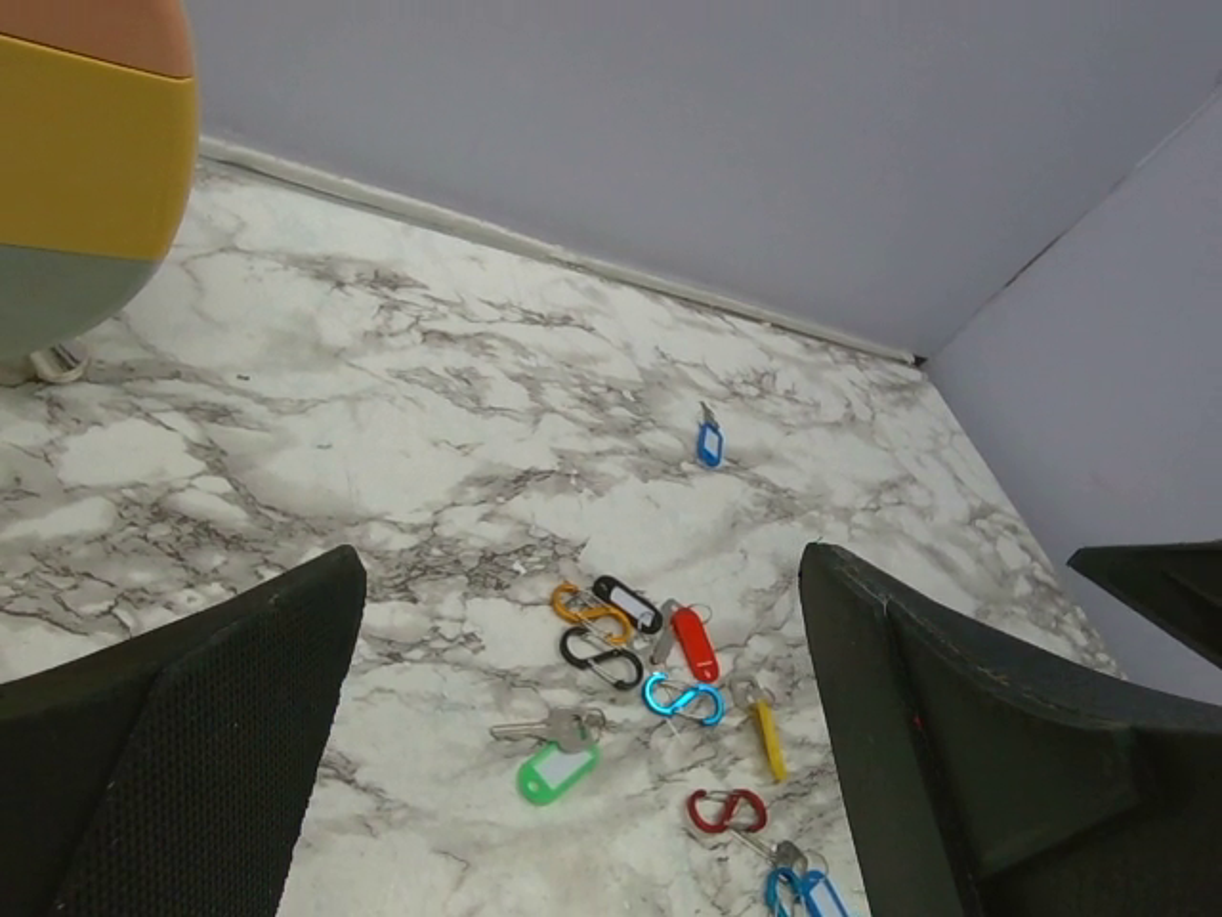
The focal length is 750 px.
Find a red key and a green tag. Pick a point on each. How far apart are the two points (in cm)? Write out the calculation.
Red key: pixel (690, 629), depth ≈ 46.3 cm
Green tag: pixel (545, 778), depth ≈ 35.6 cm
Difference across the image ≈ 9.3 cm
Depth difference = 46.3 − 35.6 = 10.7 cm
Straight-line distance = √(difference across the image² + depth difference²) = √(9.3² + 10.7²) = 14.2 cm
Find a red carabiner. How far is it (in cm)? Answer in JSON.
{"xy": [732, 797], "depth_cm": 40.3}
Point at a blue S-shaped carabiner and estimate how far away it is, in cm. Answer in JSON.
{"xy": [663, 707], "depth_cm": 41.6}
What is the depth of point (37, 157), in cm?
25.6
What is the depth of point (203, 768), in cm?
9.0
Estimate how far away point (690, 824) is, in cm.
38.5
